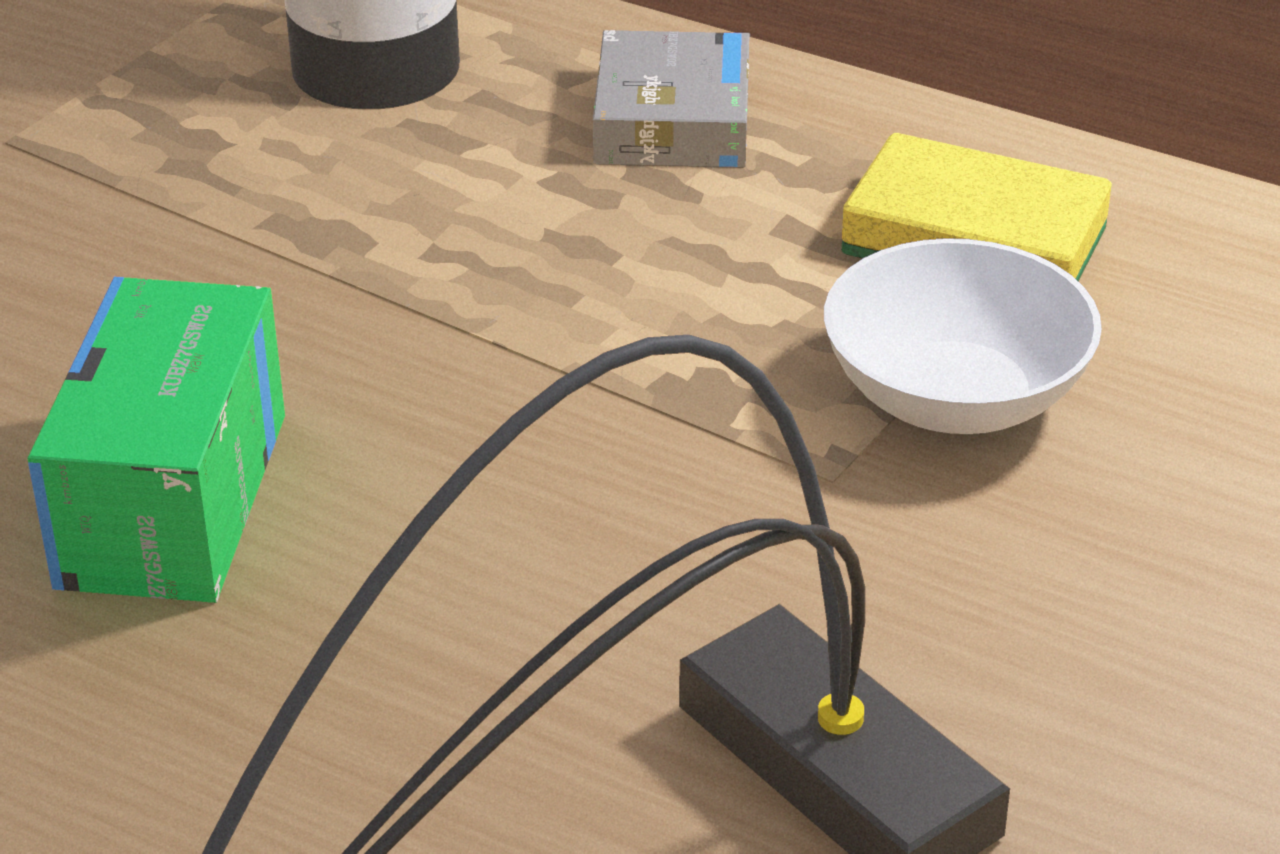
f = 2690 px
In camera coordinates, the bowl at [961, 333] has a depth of 1.21 meters.
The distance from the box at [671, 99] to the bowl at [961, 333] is 0.21 meters.
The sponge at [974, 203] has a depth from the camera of 1.25 meters.
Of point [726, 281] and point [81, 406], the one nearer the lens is point [81, 406].
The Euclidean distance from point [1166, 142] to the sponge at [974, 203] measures 1.61 meters.
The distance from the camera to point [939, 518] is 1.12 meters.
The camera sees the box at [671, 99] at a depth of 1.33 meters.
